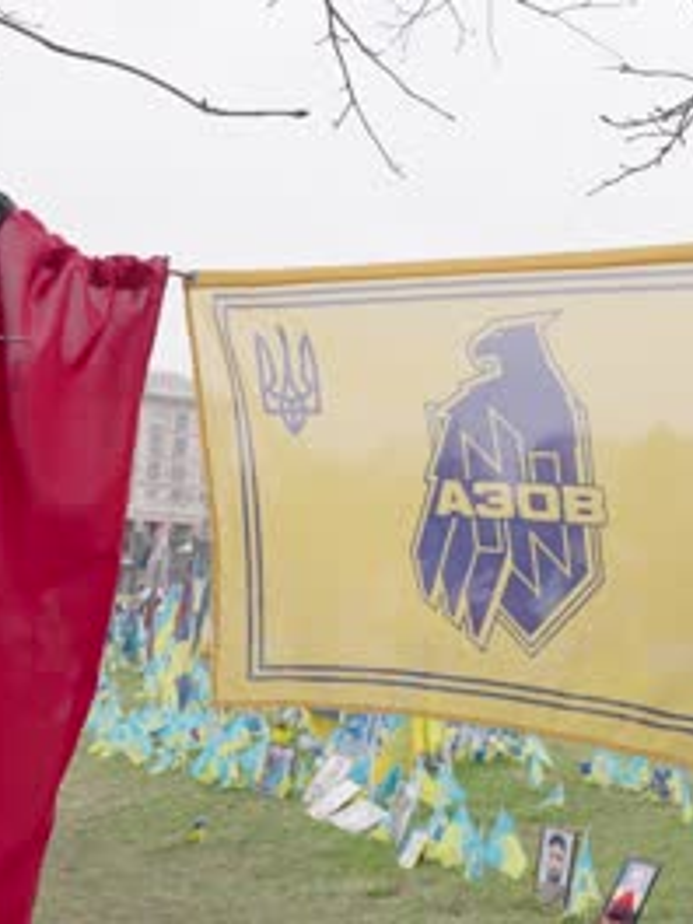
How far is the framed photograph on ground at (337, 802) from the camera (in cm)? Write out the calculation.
Endpoints: (311, 817), (355, 782)
Real size ≈ 37.9 cm
Size in the image = √((355 − 311)² + (817 − 782)²) = 56 px
Focal length ≈ 1270 px
Distance = focal length × real size / size in the image = 1270 × 37.9 / 56 = 859.5 cm
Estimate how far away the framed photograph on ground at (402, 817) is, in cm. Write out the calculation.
Endpoints: (411, 782), (393, 843)
Real size ≈ 38.2 cm
Size in the image = √((411 − 393)² + (843 − 782)²) = 64 px
Distance = focal length × real size / size in the image = 1270 × 38.2 / 64 = 758.0 cm
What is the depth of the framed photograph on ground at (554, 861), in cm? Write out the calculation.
Endpoints: (561, 827), (550, 904)
Real size ≈ 37.5 cm
Size in the image = √((561 − 550)² + (904 − 827)²) = 78 px
Distance = focal length × real size / size in the image = 1270 × 37.5 / 78 = 610.6 cm
